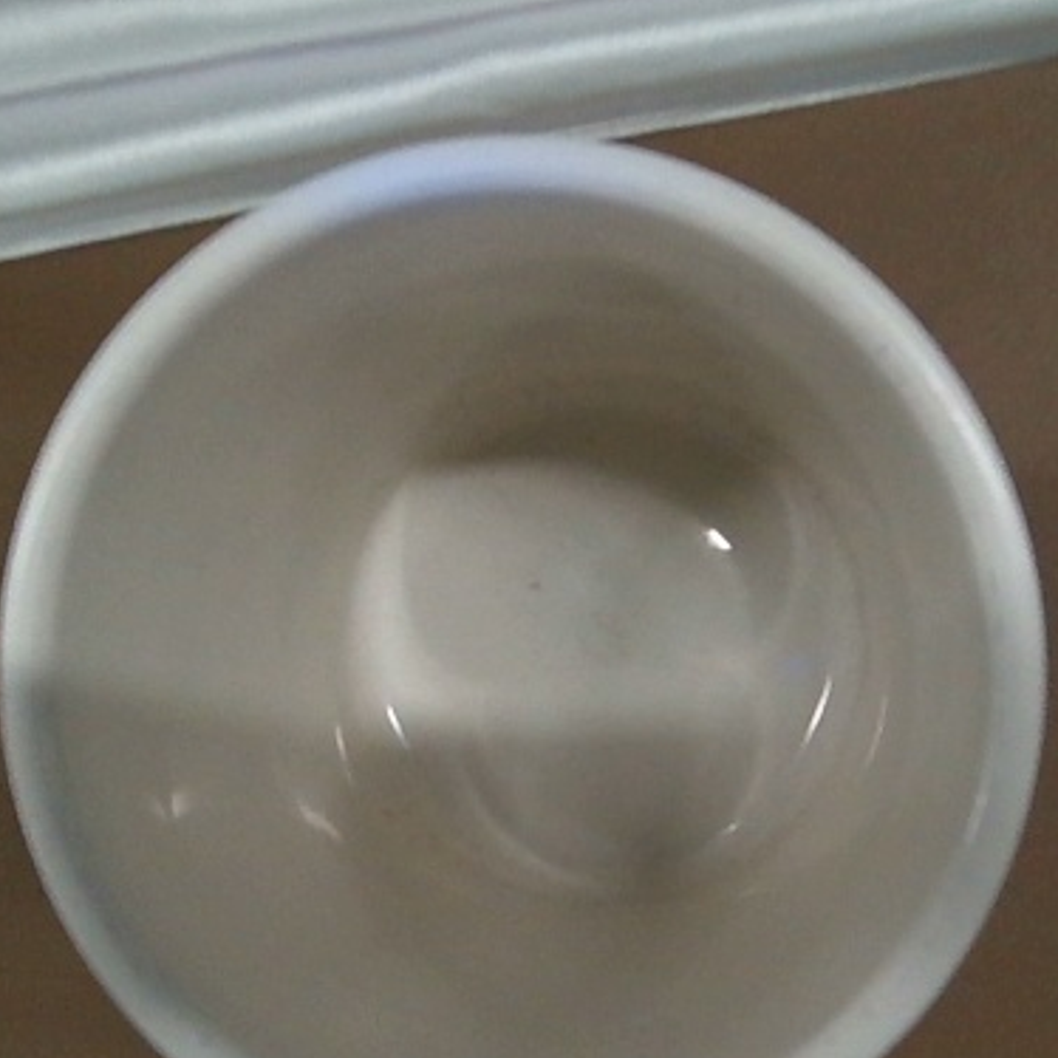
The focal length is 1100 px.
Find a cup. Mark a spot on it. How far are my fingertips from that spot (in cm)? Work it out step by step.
Where the fingertips would meet: pixel (542, 1017), depth ≈ 16.4 cm
Cup: pixel (524, 615), depth ≈ 18.0 cm
Ahead = object depth − fingertip depth = 18.0 − 16.4 = 1.6 cm
Right of the fingertips ≈ -0.4 cm
Down from the fingertips ≈ -6.0 cm
Distance = √(ahead² + right² + down²) = √(1.6² + (-0.4)² + (-6.0)²) = 6.2 cm
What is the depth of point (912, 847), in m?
0.11
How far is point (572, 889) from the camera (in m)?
0.18
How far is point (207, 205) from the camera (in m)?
0.25
